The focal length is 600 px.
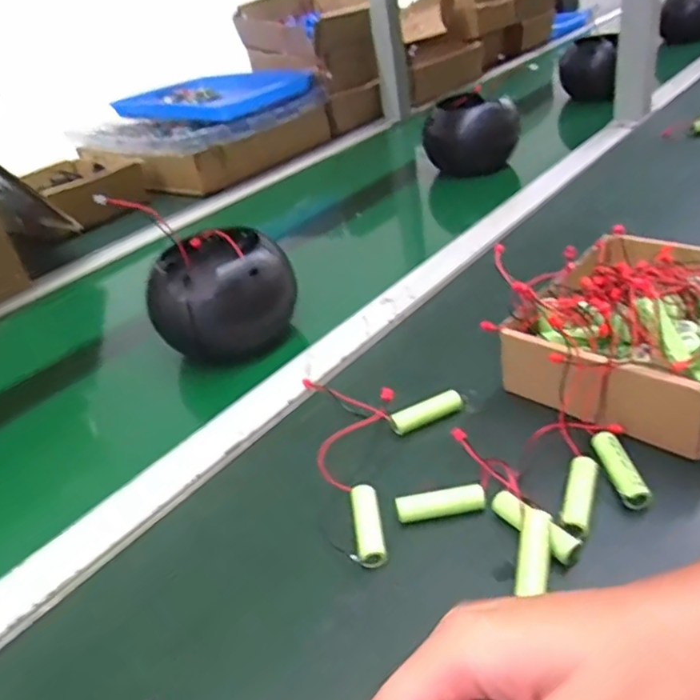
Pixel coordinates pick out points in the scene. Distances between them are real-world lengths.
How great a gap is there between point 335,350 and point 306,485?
0.163 m

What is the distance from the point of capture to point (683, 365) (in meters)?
0.353

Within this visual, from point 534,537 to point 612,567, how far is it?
44 mm

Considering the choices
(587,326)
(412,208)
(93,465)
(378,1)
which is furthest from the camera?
(412,208)

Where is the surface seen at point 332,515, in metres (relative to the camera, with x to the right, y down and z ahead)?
(-0.011, 0.098, 0.353)

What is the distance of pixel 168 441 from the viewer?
0.872m

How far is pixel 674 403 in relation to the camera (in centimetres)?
34.1

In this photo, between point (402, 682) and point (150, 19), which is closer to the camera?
point (402, 682)

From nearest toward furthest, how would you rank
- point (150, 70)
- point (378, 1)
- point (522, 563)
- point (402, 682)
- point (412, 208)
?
point (402, 682) → point (522, 563) → point (378, 1) → point (412, 208) → point (150, 70)

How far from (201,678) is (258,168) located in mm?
856

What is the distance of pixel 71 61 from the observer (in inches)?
51.59

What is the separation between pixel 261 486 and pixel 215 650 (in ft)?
0.345

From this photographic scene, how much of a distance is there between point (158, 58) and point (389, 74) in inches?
22.56

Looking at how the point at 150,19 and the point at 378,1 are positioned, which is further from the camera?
the point at 150,19

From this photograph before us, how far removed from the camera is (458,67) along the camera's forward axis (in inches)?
54.77

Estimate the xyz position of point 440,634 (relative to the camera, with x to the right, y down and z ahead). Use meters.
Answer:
(0.028, 0.088, 0.185)

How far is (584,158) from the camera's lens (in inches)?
36.55

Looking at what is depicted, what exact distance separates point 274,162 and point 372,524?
2.706 ft

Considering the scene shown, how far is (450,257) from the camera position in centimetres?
61.0

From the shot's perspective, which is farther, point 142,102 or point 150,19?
point 150,19

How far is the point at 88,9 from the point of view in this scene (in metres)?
1.272

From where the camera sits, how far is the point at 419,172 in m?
1.205

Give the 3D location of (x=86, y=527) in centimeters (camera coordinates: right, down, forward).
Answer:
(-16.9, 11.4, 38.0)
